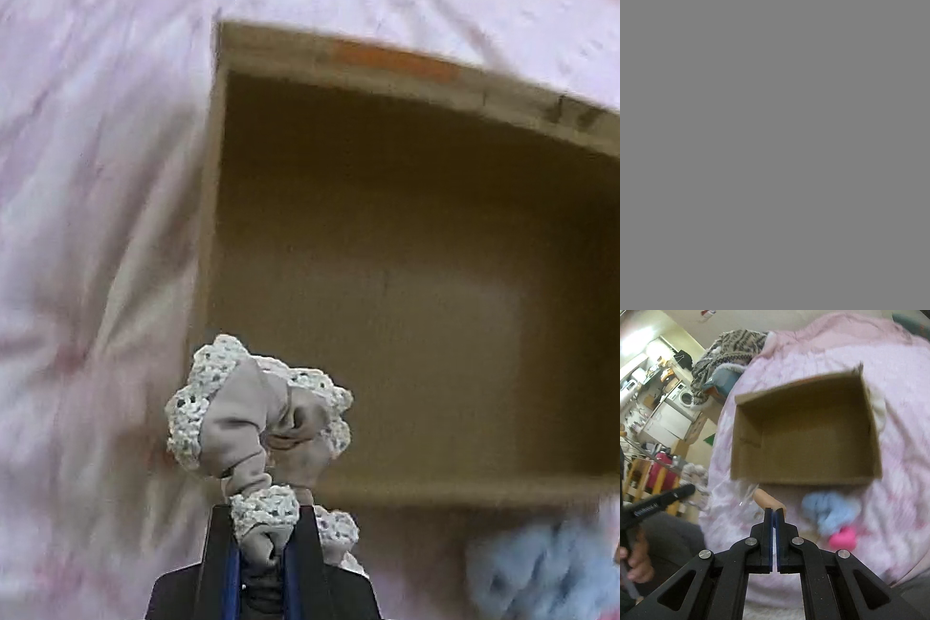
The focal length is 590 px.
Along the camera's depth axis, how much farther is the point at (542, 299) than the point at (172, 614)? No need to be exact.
30 centimeters
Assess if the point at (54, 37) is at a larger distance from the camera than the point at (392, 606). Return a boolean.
True
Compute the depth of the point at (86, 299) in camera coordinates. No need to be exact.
34 centimeters
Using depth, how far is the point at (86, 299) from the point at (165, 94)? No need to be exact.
19 centimeters
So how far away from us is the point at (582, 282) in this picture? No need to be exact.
39 centimeters
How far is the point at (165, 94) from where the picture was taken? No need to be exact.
43 centimeters
